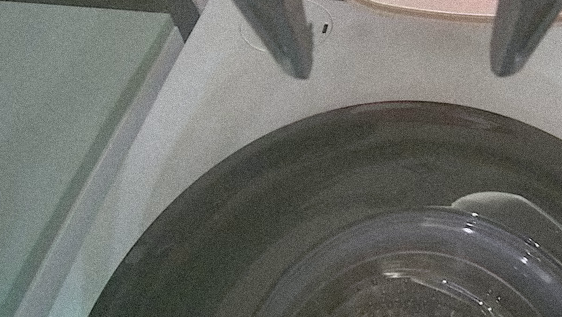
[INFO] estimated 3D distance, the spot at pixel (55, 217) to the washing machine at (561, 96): 521 mm.
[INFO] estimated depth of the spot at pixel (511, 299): 381 mm.
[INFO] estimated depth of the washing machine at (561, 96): 469 mm.
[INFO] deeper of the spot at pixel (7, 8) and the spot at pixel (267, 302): The spot at pixel (7, 8).
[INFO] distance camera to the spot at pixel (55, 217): 462 mm.
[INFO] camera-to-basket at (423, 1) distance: 453 mm.
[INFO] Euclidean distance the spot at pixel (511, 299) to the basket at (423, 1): 301 mm.
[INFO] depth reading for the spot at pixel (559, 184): 373 mm.
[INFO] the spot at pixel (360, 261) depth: 409 mm.
